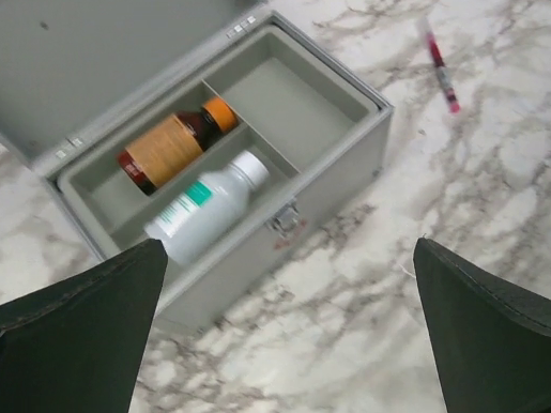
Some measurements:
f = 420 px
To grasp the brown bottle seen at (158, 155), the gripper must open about 0.040m.
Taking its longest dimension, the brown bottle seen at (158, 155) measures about 0.098m.
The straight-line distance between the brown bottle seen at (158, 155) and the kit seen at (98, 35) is 0.126m.
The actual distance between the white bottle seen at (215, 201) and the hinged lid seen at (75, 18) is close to 0.202m.
